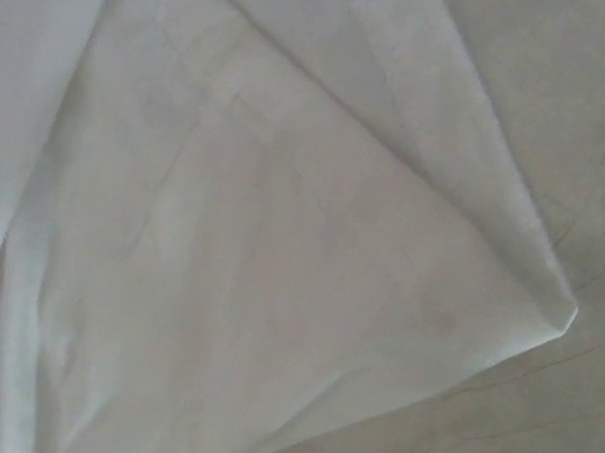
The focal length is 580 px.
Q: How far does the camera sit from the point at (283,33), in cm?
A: 15.3 cm
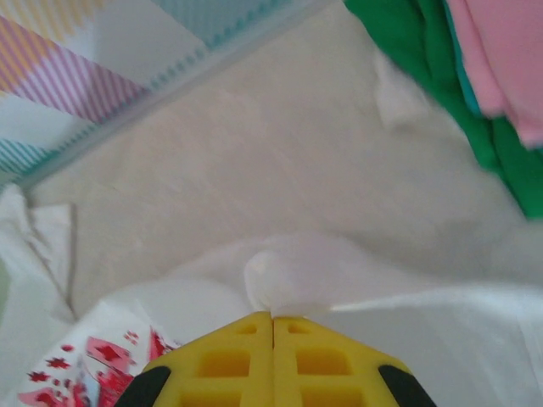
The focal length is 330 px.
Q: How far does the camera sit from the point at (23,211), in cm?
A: 43.0 cm
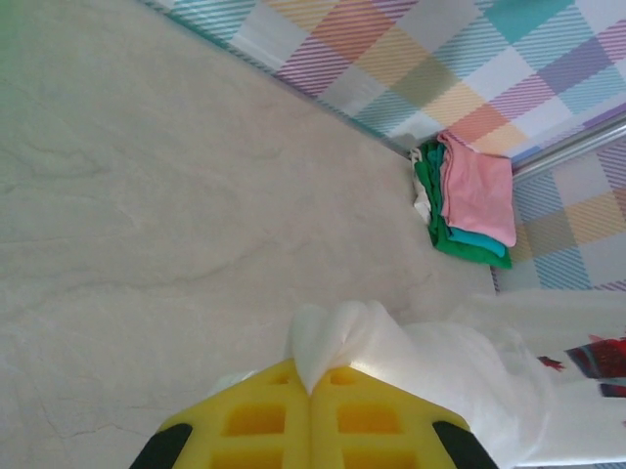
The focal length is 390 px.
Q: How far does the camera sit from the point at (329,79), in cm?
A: 63.8 cm
